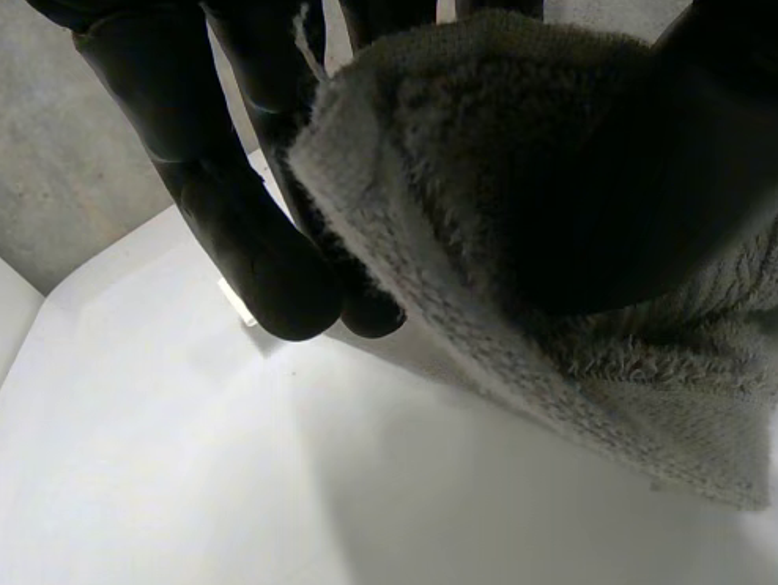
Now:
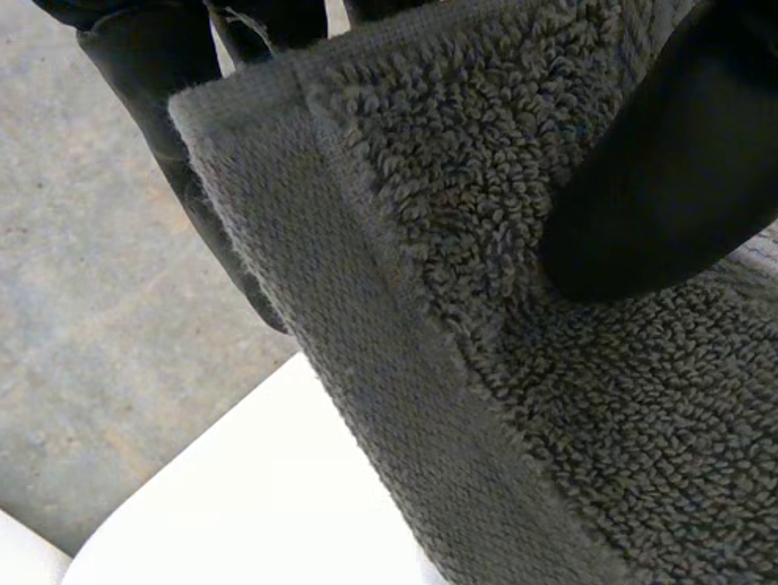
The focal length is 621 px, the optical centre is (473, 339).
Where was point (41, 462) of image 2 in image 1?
[19, 211]
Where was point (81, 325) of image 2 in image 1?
[60, 92]
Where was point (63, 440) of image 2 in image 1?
[40, 195]
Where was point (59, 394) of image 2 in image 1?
[37, 153]
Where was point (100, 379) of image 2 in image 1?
[75, 145]
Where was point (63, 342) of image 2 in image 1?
[44, 105]
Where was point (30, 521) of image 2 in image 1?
[8, 261]
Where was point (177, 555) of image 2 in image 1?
[149, 277]
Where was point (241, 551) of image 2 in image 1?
[205, 265]
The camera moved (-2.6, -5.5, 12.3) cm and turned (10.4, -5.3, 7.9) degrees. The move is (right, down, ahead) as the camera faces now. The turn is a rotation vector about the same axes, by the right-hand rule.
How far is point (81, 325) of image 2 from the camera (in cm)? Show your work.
Match in image 1: (60, 92)
Lens distortion: small
Without the rotation = (60, 92) rotated by (-10.4, 5.3, -7.9) degrees = (134, 273)
Shift in x = 134 - 81 = 53 px
Pixels from centre = 134 - 473 = -339 px
Depth = (focal length * move right - pixels from centre * move ahead) / shift = (621 * (-2.6) - (-339) * 12.3) / 53 = (-1614.6 - (-4169.7)) / 53 = 2555.1 / 53 = 48.2 cm
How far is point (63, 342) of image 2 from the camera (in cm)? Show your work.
Match in image 1: (44, 105)
Lens distortion: small
Without the rotation = (44, 105) rotated by (-10.4, 5.3, -7.9) degrees = (121, 286)
Shift in x = 121 - 63 = 58 px
Pixels from centre = 121 - 473 = -352 px
Depth = (focal length * move right - pixels from centre * move ahead) / shift = (621 * (-2.6) - (-352) * 12.3) / 58 = (-1614.6 - (-4329.6)) / 58 = 2715 / 58 = 46.8 cm
